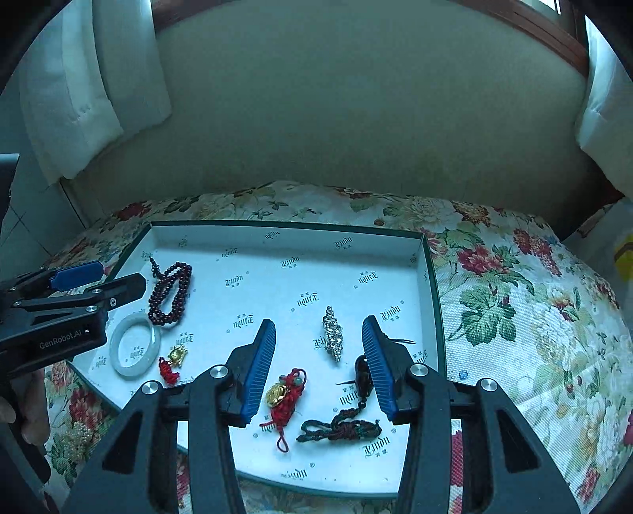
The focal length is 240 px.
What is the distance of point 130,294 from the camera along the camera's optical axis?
0.129 m

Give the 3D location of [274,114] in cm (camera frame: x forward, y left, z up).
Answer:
(34.1, 7.3, 24.7)

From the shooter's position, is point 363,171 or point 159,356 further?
point 363,171

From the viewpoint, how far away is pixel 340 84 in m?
0.296

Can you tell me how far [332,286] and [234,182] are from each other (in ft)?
1.099

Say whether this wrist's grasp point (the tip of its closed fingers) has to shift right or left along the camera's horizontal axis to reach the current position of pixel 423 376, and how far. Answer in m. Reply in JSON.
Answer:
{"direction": "right", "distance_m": 0.035}

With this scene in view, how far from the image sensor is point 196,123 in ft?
1.148

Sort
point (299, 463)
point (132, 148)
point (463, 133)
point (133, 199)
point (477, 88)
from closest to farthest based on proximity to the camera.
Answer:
point (299, 463) < point (477, 88) < point (463, 133) < point (132, 148) < point (133, 199)

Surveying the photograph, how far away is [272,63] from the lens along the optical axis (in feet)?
0.899

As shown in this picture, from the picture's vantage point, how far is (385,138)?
35.6cm

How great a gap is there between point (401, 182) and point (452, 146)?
0.121 m

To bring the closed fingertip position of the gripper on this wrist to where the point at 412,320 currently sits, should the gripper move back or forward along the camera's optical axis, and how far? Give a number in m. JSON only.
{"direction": "forward", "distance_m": 0.061}

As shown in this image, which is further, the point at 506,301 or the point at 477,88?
the point at 477,88

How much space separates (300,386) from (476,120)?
1.499 ft

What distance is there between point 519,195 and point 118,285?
63.7 cm

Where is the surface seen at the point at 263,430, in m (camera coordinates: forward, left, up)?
(0.138, 0.039, -0.116)

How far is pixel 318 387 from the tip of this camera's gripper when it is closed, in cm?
6.0

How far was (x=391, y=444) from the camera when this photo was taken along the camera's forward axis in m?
0.125

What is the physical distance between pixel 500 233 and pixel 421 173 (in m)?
0.179

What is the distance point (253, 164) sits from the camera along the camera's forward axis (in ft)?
1.353

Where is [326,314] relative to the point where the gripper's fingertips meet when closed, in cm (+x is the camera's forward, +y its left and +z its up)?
(7.1, -0.5, -0.6)

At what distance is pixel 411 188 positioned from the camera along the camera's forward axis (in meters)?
0.416

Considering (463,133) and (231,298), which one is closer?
(231,298)

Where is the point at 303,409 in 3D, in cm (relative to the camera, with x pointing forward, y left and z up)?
(14.8, 1.1, -10.2)

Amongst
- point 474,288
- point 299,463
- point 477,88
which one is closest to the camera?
point 299,463

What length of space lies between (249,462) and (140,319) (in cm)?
17.1

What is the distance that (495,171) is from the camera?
353mm
